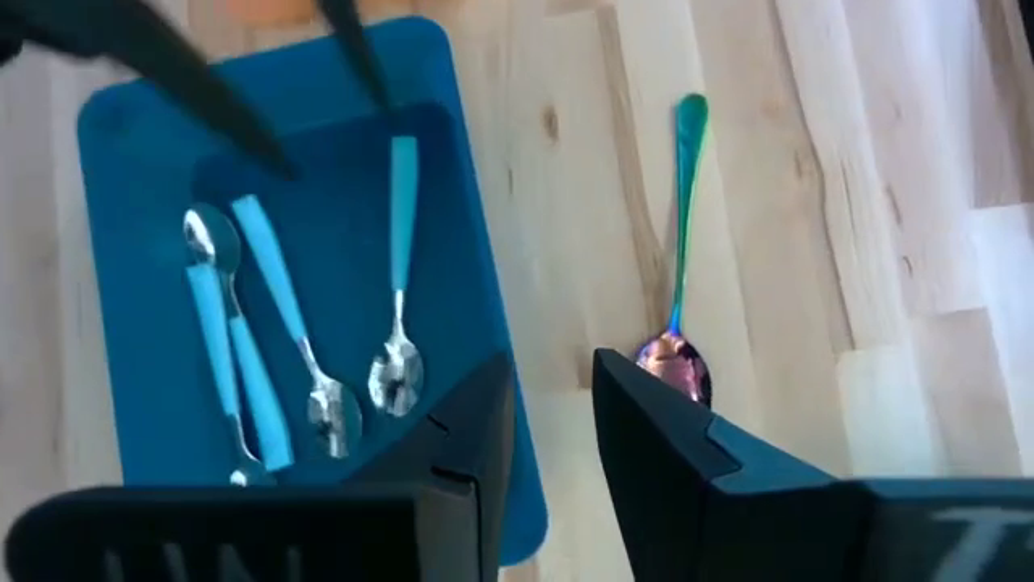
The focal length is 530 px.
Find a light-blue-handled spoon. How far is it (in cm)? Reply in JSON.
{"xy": [393, 382], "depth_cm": 28.5}
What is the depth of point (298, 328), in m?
0.299
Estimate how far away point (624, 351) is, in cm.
29.4
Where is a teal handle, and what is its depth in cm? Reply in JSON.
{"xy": [404, 144], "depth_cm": 30.4}
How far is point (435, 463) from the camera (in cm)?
6.2
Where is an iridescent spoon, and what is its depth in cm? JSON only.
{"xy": [669, 358], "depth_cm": 28.0}
